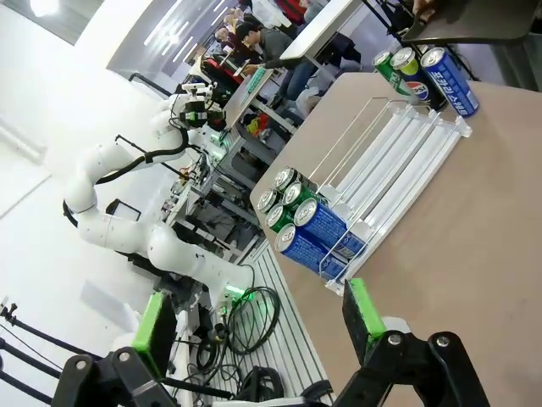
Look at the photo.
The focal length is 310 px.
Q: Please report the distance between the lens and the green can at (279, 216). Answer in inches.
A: 21.8 in.
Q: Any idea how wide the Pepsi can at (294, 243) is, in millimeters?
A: 44 mm.
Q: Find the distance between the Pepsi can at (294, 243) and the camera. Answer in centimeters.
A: 47.9 cm.
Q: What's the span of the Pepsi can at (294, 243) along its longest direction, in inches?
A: 5.1 in.
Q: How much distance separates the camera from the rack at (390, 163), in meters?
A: 0.583 m.
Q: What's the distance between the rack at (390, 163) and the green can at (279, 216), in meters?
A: 0.250 m.
